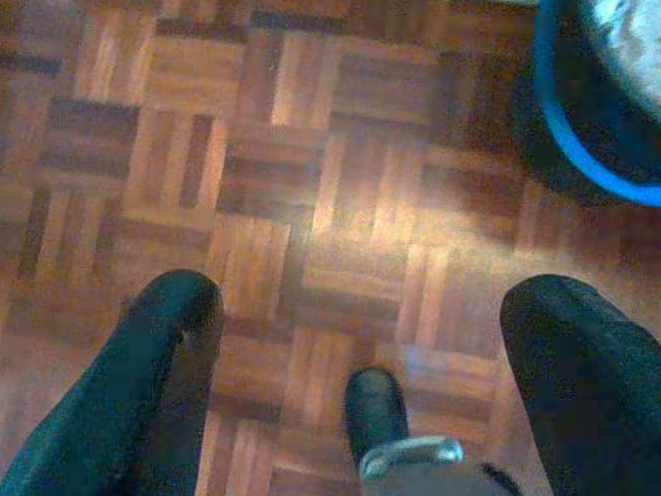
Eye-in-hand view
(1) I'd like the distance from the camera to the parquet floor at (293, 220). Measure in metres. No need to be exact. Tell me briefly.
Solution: Around 0.66 metres.
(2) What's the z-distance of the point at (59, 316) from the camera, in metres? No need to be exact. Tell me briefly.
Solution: Roughly 0.67 metres from the viewpoint.
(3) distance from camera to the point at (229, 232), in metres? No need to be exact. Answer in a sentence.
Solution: It's about 0.66 metres away.
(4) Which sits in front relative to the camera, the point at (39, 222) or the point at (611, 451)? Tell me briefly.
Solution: the point at (611, 451)
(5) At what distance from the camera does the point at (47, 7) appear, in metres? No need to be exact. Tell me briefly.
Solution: Close to 0.71 metres.
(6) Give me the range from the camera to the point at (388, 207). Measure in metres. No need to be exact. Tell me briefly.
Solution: Maybe 0.65 metres.
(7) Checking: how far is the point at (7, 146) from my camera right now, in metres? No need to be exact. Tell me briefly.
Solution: 0.70 metres, roughly.
